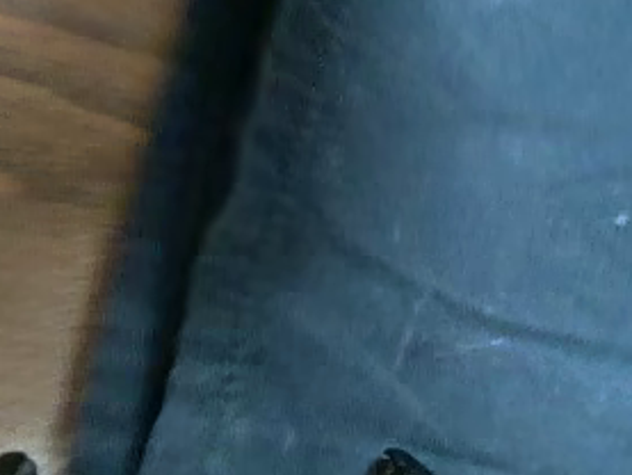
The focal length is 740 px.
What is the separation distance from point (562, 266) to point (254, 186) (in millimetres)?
72

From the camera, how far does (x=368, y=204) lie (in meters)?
0.16

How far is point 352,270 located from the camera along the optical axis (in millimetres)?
155

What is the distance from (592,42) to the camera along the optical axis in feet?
0.57

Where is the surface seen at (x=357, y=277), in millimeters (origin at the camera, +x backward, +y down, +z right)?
(-155, 8, 8)

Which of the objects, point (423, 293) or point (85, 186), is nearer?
point (85, 186)

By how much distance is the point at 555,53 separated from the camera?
16.9cm

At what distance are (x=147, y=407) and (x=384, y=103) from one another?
78 mm

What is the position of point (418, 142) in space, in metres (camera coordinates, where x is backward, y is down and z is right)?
(-0.159, -0.020, 0.021)

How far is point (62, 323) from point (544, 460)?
110mm

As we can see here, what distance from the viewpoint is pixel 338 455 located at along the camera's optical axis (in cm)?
15.6

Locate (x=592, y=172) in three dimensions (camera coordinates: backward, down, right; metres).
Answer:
(-0.174, -0.014, 0.060)

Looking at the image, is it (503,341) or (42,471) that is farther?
(503,341)

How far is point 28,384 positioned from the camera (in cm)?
13.3

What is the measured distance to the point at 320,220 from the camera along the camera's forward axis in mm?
152

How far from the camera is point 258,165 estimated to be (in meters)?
0.15

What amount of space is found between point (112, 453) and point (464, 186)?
0.09 metres

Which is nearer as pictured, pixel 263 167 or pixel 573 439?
pixel 263 167

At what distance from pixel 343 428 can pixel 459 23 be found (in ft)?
0.29

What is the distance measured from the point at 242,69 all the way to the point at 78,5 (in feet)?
0.11

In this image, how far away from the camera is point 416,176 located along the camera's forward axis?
0.522 feet
